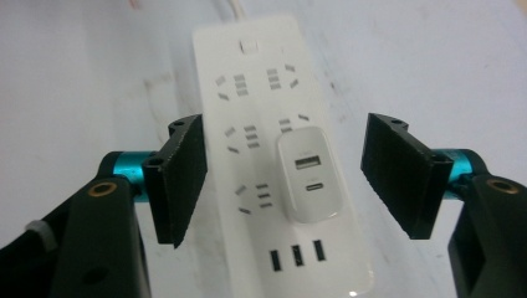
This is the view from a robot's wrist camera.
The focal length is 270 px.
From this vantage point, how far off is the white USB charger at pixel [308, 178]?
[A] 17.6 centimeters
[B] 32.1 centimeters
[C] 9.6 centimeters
[A] 17.6 centimeters
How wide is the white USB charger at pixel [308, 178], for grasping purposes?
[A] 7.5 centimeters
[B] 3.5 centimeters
[B] 3.5 centimeters
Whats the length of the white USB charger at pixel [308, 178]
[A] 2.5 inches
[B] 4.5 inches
[A] 2.5 inches
